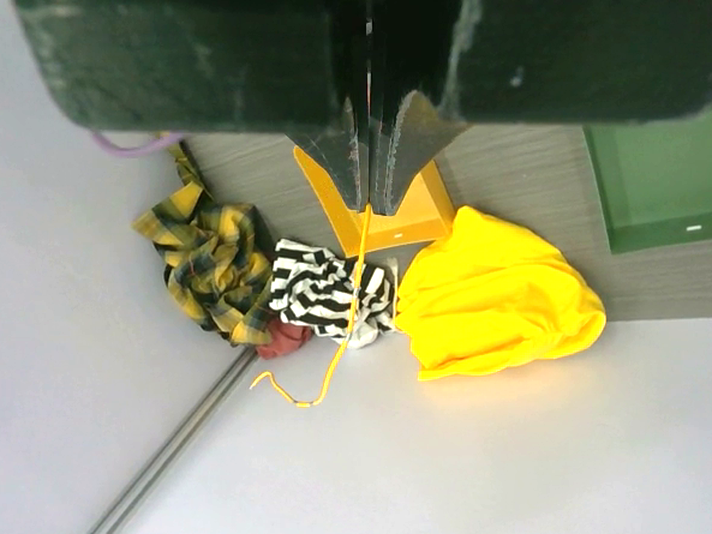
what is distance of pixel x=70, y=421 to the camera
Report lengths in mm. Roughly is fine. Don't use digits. Seven hundred twenty-four millimetres.
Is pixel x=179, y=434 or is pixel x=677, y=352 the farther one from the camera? Pixel x=179, y=434.
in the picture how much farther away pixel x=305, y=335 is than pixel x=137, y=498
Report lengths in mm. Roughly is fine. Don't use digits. Two hundred eighteen millimetres.
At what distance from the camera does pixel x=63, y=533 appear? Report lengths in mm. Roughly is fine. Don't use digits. Seven hundred one millimetres.
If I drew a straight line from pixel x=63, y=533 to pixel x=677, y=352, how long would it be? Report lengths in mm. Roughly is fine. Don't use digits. Nine hundred fourteen millimetres.
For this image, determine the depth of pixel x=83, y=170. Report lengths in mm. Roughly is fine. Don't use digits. Seven hundred seventy-five millimetres.
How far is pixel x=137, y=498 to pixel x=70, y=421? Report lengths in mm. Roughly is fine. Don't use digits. One hundred seventy-two millimetres.
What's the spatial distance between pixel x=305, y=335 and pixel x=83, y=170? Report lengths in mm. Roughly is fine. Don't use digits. Five hundred eight millimetres.
